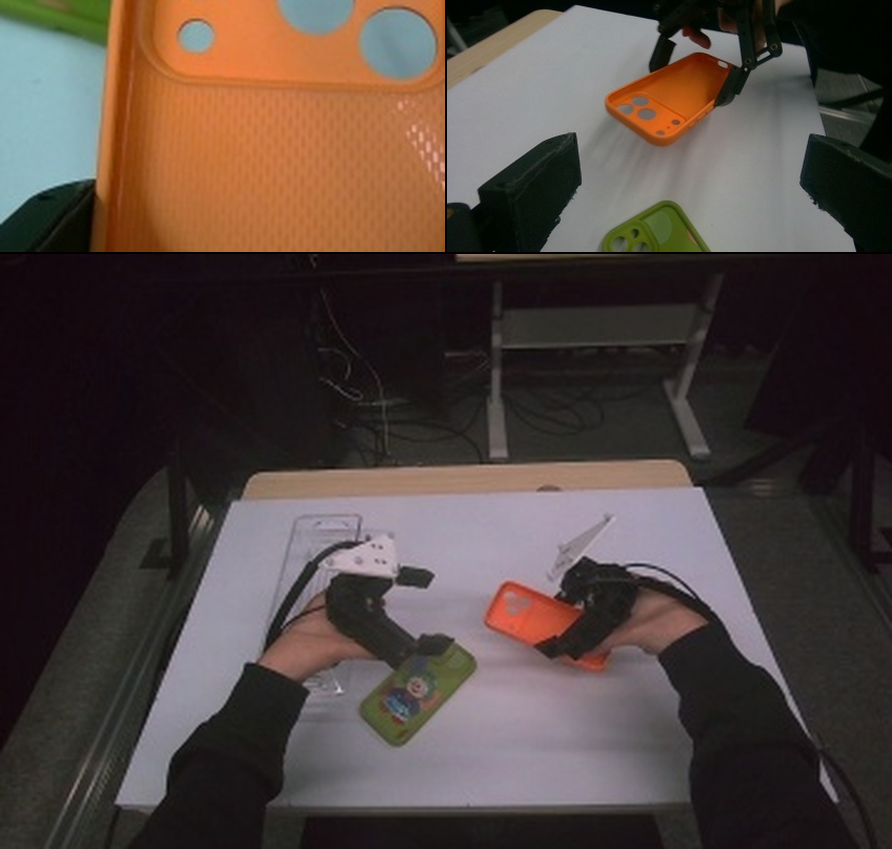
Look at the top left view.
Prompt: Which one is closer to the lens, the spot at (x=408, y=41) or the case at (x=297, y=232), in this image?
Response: The case at (x=297, y=232).

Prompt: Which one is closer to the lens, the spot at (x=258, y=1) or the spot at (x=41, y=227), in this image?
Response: The spot at (x=41, y=227).

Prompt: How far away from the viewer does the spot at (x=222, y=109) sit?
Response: It's roughly 9cm from the lens.

